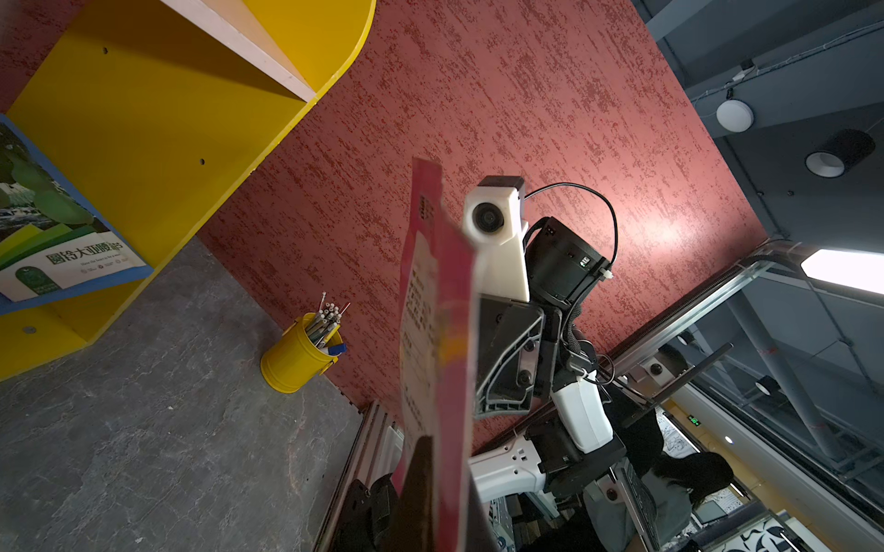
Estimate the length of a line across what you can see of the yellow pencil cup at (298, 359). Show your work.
Actual span: about 8.8 cm
Opposite edges: (282, 336), (311, 377)
Span in the image = sqrt((311 - 282)^2 + (377 - 336)^2) = 50 px
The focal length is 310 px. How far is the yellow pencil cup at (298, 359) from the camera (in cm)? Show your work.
Depth = focal length * actual span / span in the image = 310 * 8.8 / 50 = 54.6 cm
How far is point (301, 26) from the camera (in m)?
0.30
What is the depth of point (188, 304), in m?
0.53
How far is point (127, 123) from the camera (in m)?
0.32
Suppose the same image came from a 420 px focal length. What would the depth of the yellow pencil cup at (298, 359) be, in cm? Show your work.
Depth = focal length * actual span / span in the image = 420 * 8.8 / 50 = 73.9 cm
